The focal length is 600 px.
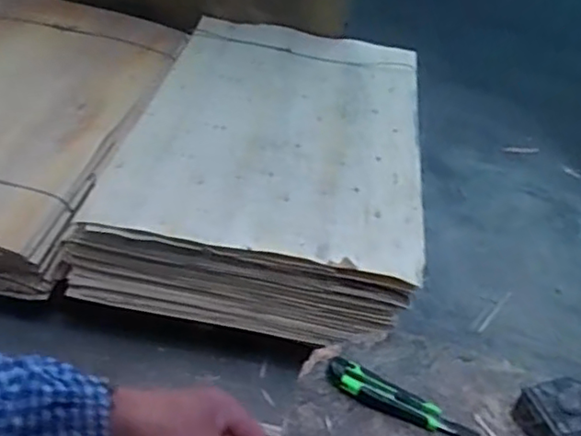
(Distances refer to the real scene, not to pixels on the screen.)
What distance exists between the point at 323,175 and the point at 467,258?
0.67 metres

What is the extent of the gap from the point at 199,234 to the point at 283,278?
0.734ft

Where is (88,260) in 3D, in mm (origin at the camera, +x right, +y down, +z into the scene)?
(-491, 104, 1453)

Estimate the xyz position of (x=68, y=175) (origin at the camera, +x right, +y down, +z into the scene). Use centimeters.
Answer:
(-59.0, -11.4, 158.1)

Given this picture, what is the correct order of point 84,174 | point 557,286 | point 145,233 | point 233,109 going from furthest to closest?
point 557,286, point 233,109, point 84,174, point 145,233

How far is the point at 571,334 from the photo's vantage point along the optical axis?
5.945ft

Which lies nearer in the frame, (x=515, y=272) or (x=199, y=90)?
(x=199, y=90)

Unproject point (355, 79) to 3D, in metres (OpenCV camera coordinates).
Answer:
(0.218, -0.465, 1.997)

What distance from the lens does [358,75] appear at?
205.9 centimetres

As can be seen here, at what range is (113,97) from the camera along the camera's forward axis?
1762 millimetres

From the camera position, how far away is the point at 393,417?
2.364 ft

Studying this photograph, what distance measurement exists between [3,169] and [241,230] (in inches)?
26.66

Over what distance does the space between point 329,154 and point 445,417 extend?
3.711 ft

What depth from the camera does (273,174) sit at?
5.270 ft

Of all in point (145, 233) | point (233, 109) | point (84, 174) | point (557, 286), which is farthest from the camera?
point (557, 286)

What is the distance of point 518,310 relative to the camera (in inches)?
74.18

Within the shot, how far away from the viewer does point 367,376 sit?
2.438 ft

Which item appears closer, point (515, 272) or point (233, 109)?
point (233, 109)

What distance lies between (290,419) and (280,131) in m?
1.18

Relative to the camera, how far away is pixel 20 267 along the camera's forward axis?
1.44 m

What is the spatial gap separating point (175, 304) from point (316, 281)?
36.8 centimetres

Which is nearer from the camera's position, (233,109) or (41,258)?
(41,258)

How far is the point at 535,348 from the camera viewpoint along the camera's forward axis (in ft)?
5.69
